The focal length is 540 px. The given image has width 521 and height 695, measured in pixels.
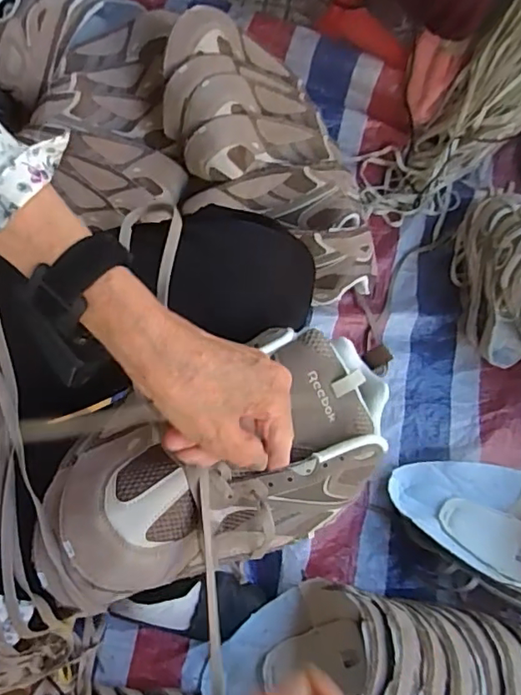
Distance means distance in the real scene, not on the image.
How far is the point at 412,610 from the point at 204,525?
0.475 meters

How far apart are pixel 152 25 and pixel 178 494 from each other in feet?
2.455

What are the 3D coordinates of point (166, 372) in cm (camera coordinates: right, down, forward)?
(-5.1, 1.5, 27.6)

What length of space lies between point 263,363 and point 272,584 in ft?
1.811

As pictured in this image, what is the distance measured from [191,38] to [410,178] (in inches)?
18.25

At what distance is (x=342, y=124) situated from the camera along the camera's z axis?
1.049m

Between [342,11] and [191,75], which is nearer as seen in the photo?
[191,75]

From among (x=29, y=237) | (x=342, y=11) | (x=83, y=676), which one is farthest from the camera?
(x=342, y=11)

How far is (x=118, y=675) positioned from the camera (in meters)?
0.685

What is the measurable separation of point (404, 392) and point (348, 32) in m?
0.631

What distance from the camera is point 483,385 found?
3.117 feet

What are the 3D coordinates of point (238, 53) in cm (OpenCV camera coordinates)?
(-4.0, -38.9, 76.8)

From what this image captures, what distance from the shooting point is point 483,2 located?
2.583ft

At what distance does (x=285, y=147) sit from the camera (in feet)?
2.638

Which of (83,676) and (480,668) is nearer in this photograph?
(83,676)

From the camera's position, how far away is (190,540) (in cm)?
35.2

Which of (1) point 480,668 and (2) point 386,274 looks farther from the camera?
(2) point 386,274

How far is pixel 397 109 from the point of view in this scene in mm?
1013

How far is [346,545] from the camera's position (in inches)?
32.36

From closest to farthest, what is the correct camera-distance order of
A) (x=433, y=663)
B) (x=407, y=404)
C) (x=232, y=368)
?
1. (x=232, y=368)
2. (x=433, y=663)
3. (x=407, y=404)

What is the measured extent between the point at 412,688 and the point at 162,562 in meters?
0.434

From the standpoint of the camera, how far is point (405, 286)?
38.21 inches

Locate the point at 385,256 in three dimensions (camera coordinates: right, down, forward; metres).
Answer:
(0.198, -0.145, 0.978)
